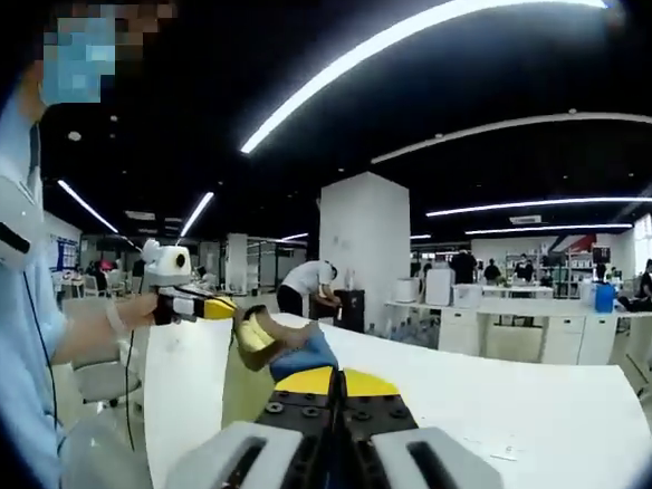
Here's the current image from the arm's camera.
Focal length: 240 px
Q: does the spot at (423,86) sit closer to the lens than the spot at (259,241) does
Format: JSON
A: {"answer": true}
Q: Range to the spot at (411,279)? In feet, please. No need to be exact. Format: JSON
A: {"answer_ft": 8}
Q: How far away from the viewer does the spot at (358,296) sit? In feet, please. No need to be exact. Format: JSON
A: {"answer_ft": 9}
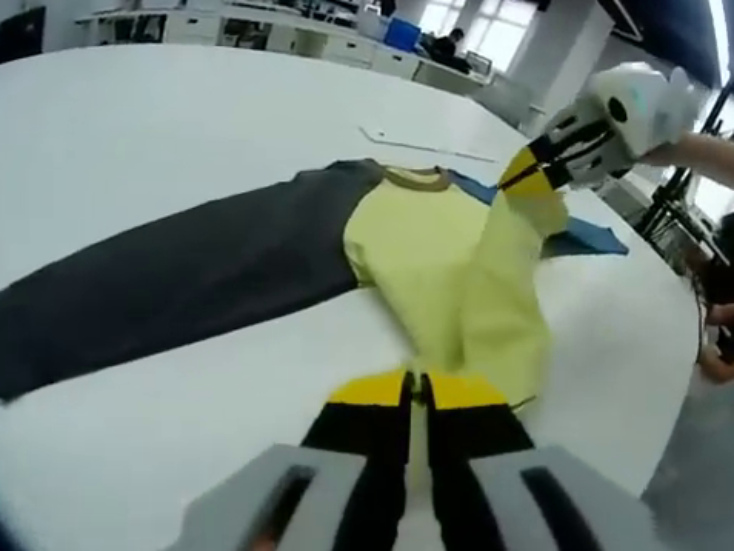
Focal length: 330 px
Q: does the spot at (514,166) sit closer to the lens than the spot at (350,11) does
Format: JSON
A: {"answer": true}
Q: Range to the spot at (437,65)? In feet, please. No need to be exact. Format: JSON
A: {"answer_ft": 7}
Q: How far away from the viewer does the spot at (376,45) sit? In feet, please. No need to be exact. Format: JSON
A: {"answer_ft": 6}
